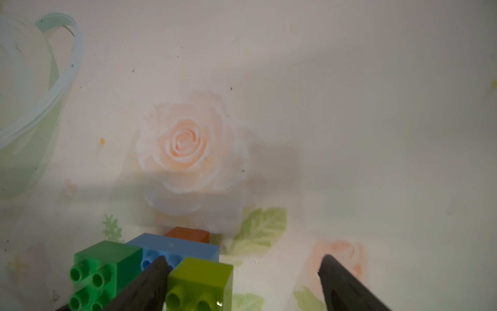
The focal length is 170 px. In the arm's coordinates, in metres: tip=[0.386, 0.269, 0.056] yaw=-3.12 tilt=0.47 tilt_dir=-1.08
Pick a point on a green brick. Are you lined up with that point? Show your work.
Green brick: pixel (201, 280)
Spot straight below the gripper: (257, 226)
Gap right in the picture ~ -0.018 m
Gap up in the picture ~ -0.001 m
Picture right, in the arm's axes = (cos(yaw), sin(yaw)) = (cos(-3.12), sin(-3.12)) = (-1.000, -0.022)
Picture up, in the arm's axes = (-sin(yaw), cos(yaw)) = (0.022, -1.000)
Move = gap right * picture right + gap up * picture up = -0.018 * (-1.000, -0.022) + (-0.001) * (0.022, -1.000) = (0.018, 0.001) m
Target = tip + move = (0.386, 0.269) + (0.018, 0.001) = (0.404, 0.270) m
Length of the move = sqrt(0.018**2 + 0.001**2) = 0.018 m
Lined up (within 0.02 m)? 0.018 < 0.02, so yes
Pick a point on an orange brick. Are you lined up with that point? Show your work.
Orange brick: pixel (185, 233)
Spot straight below the gripper: (257, 226)
Gap right in the picture ~ -0.060 m
Gap up in the picture ~ -0.008 m
Picture right, in the arm's axes = (cos(yaw), sin(yaw)) = (cos(-3.12), sin(-3.12)) = (-1.000, -0.022)
Picture up, in the arm's axes = (-sin(yaw), cos(yaw)) = (0.022, -1.000)
Move = gap right * picture right + gap up * picture up = -0.060 * (-1.000, -0.022) + (-0.008) * (0.022, -1.000) = (0.060, 0.009) m
Target = tip + move = (0.386, 0.269) + (0.060, 0.009) = (0.446, 0.278) m
Length of the move = sqrt(0.060**2 + 0.009**2) = 0.061 m
Lined up (within 0.02 m)? 0.061 >= 0.02, so no
